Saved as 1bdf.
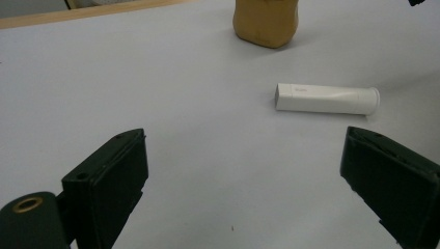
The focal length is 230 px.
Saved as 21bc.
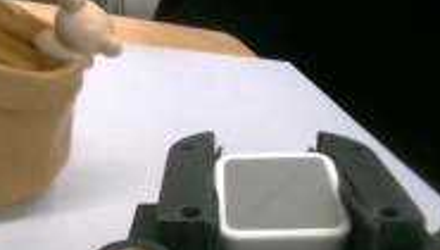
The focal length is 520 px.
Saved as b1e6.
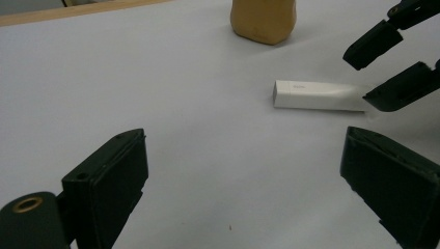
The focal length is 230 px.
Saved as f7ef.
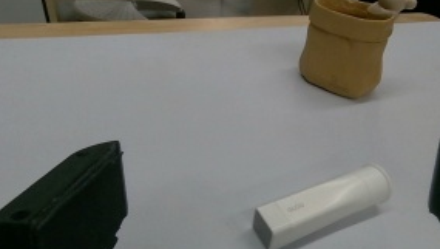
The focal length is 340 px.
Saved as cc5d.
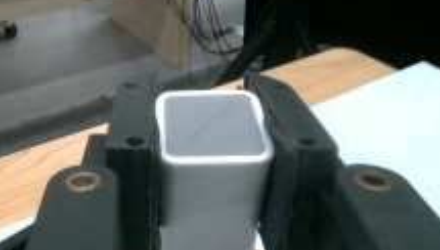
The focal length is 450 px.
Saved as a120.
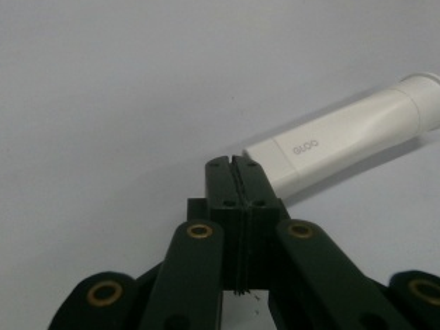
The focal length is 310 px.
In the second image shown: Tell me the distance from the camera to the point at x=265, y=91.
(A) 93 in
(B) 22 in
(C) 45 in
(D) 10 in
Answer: B
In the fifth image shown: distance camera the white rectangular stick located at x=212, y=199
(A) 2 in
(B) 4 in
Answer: B
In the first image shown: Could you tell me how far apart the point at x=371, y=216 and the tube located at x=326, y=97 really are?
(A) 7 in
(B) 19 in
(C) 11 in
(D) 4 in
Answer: D
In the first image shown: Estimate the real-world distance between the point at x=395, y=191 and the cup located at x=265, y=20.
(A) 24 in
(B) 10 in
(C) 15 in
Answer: B
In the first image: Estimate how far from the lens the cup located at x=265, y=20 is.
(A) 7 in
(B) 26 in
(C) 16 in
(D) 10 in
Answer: D
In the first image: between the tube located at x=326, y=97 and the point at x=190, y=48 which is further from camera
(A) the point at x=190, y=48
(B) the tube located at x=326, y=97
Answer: A
